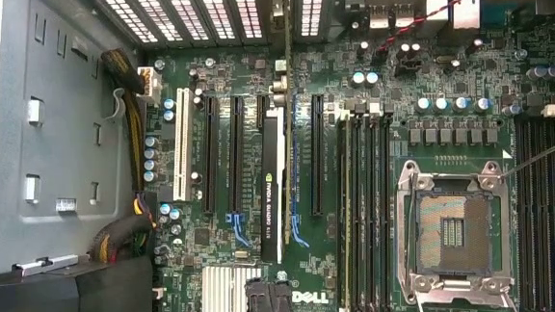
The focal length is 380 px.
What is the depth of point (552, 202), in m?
0.258
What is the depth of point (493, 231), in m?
0.264
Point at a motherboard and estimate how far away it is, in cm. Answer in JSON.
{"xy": [369, 186], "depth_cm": 27.5}
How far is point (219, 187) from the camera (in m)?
0.292
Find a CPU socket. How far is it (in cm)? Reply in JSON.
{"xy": [453, 248], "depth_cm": 26.5}
